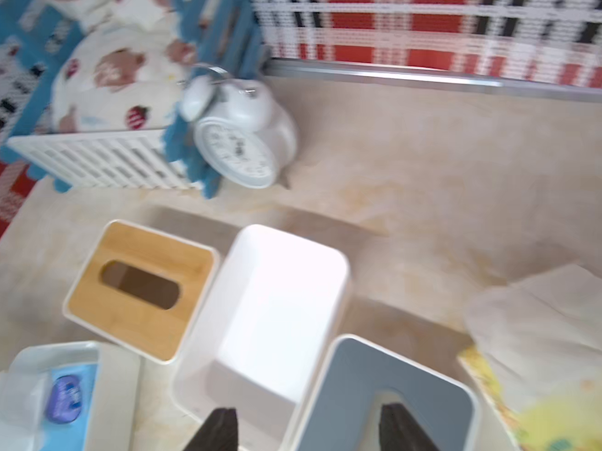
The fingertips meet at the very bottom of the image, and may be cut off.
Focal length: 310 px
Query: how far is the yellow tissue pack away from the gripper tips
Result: Around 29.3cm
